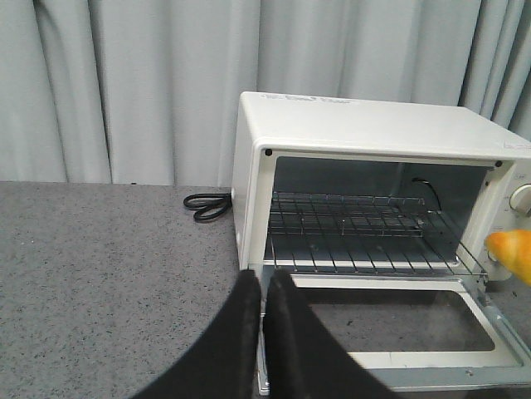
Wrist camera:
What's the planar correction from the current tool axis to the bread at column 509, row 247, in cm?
The gripper should go 25.1cm right and 13.6cm down.

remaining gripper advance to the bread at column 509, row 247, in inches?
About 10.5in, forward only.

